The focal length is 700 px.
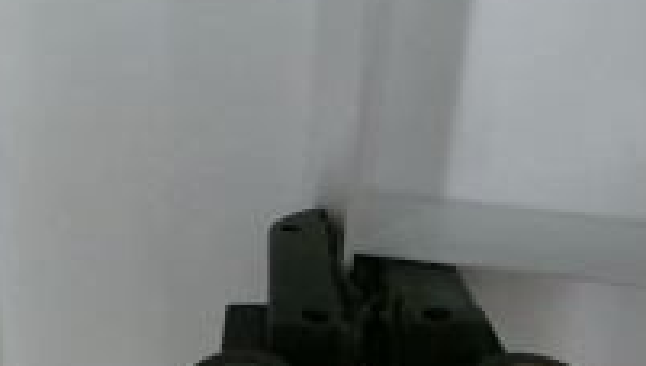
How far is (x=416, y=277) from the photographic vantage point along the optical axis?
0.086 metres

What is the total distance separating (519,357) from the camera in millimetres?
72

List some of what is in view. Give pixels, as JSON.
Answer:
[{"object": "divider", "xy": [641, 255]}]

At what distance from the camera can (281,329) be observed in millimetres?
75

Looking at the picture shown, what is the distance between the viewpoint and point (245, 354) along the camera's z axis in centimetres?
7.2

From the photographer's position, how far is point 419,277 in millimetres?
86
